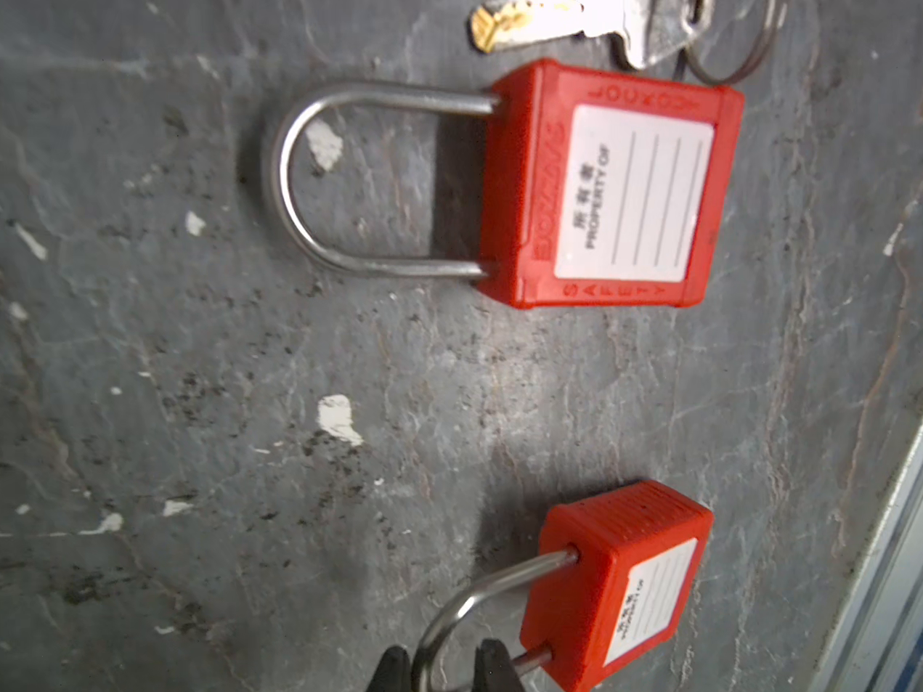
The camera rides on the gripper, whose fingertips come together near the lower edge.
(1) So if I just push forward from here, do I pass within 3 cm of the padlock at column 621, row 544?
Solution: no
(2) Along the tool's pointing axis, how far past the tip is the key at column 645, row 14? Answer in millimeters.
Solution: 60 mm
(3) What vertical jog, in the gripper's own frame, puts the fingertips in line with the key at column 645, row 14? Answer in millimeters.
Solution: up: 108 mm
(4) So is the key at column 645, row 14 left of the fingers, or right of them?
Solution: right
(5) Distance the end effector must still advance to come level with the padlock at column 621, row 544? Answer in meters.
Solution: 0.022 m
